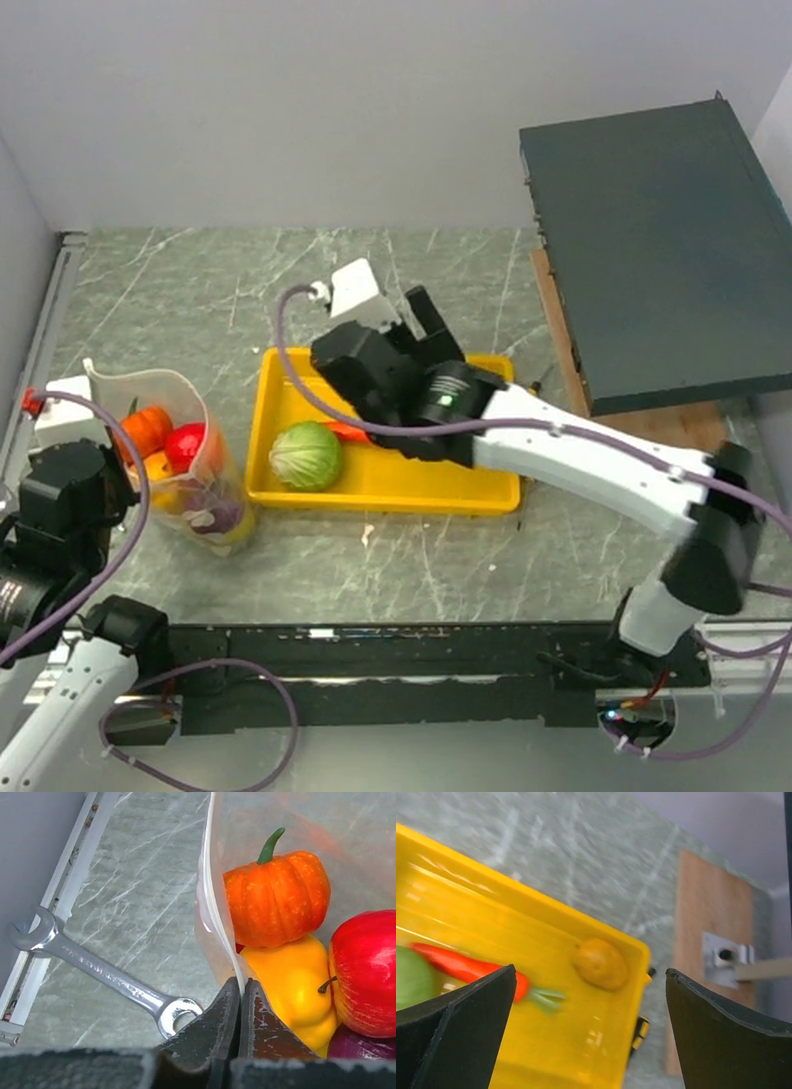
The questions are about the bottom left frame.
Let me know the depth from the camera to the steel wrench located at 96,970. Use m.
About 0.379 metres.
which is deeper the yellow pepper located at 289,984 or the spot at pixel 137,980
The spot at pixel 137,980.
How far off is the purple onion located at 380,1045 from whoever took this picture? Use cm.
About 20.7 centimetres.
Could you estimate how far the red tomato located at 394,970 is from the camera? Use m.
About 0.180 metres.
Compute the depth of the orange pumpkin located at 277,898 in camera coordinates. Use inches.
About 8.7 inches.
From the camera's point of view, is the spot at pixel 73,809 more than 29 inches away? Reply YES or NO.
NO.
